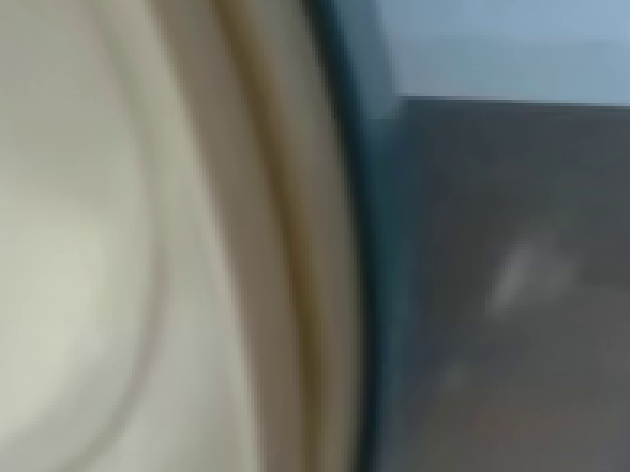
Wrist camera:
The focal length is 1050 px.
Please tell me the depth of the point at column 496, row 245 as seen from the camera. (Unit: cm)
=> It's roughly 15.5 cm from the lens.
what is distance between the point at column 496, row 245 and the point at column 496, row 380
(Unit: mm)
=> Roughly 22 mm.
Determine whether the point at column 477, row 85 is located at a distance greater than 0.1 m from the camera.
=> yes
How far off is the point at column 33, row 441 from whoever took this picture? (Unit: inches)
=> That's 7.1 in.
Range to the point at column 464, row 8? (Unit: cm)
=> Estimated at 14.5 cm.
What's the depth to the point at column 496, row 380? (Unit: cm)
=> 16.2 cm from the camera.
